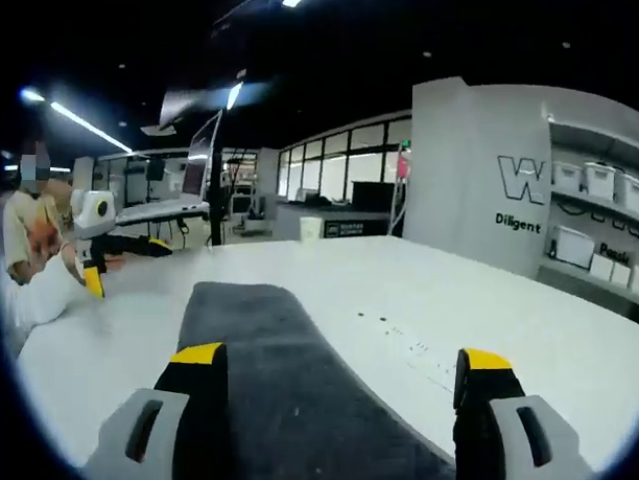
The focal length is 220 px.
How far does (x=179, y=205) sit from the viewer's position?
0.477 metres

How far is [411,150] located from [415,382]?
109.59 inches

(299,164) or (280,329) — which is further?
(299,164)

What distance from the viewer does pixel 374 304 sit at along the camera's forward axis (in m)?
0.343

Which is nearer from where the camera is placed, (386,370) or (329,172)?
(386,370)

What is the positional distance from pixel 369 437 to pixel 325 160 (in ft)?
17.894

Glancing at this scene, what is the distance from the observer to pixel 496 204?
68.48 inches

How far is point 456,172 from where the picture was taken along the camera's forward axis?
205.0 centimetres

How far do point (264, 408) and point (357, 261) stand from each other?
0.473 meters

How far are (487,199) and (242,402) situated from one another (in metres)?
2.550

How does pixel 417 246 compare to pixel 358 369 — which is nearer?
pixel 358 369

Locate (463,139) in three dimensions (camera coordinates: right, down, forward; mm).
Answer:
(1583, -1161, 1918)

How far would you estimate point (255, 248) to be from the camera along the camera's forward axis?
649 mm

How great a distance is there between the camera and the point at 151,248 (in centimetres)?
29.3

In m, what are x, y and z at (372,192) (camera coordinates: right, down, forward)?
(0.915, -0.830, 3.746)

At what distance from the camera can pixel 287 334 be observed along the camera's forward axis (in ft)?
0.788

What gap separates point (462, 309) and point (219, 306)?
0.398 metres

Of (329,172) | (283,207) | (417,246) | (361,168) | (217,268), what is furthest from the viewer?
(329,172)

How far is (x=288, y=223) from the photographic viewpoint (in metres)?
2.722

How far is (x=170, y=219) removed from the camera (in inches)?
17.72

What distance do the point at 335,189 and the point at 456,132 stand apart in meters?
3.180

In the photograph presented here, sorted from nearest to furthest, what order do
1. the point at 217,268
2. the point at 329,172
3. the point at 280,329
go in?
the point at 280,329 → the point at 217,268 → the point at 329,172

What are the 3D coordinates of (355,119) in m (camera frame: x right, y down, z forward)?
(0.695, -2.469, 4.011)
